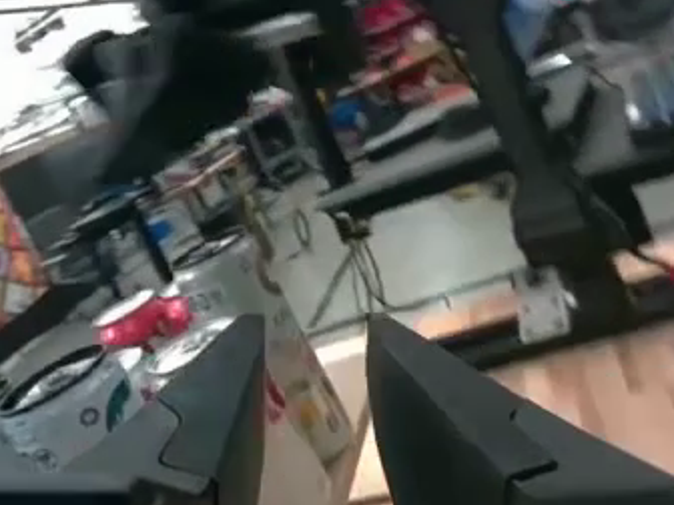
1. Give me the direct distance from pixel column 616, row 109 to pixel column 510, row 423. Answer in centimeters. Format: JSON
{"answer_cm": 117.5}
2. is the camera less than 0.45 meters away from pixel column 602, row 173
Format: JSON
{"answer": false}
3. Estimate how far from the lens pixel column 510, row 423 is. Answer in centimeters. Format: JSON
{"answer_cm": 7.1}
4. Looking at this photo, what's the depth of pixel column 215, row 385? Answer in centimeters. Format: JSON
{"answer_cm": 7.7}
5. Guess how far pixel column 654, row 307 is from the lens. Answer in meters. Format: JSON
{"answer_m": 0.668}
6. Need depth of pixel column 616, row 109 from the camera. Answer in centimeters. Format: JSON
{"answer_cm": 112.9}
